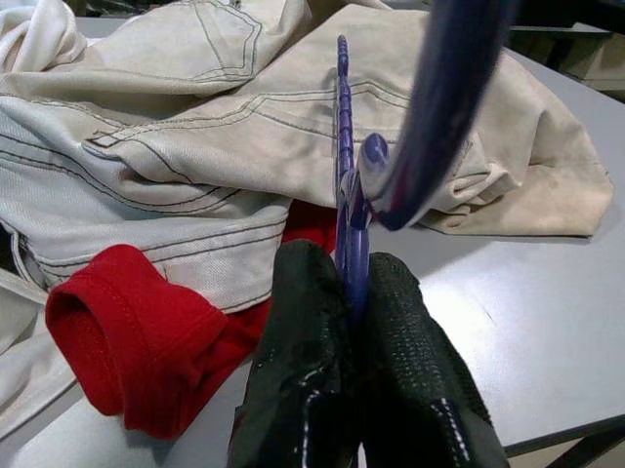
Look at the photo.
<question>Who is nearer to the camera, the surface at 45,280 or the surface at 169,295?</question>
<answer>the surface at 169,295</answer>
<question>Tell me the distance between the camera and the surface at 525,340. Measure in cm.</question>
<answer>21.4 cm</answer>
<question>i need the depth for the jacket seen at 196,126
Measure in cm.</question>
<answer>17.5 cm</answer>
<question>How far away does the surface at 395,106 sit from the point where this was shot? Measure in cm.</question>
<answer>24.4 cm</answer>
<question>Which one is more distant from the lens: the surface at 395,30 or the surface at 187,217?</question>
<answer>the surface at 395,30</answer>
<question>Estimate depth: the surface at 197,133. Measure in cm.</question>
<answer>16.9 cm</answer>
